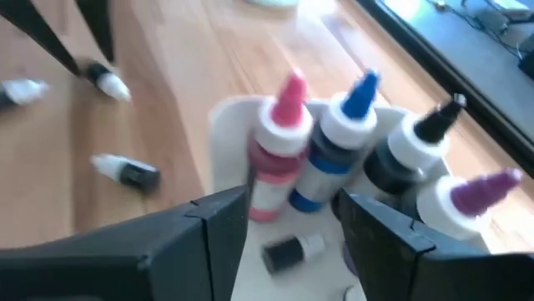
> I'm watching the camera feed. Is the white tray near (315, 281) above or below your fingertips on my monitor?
below
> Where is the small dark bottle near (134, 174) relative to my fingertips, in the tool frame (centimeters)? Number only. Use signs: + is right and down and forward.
(-10.7, 2.6, 7.6)
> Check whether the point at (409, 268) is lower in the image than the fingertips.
yes
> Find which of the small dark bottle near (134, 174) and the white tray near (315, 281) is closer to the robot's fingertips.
white tray
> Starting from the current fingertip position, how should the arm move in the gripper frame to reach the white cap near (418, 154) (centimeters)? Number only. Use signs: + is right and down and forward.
(6.6, -0.5, 3.5)
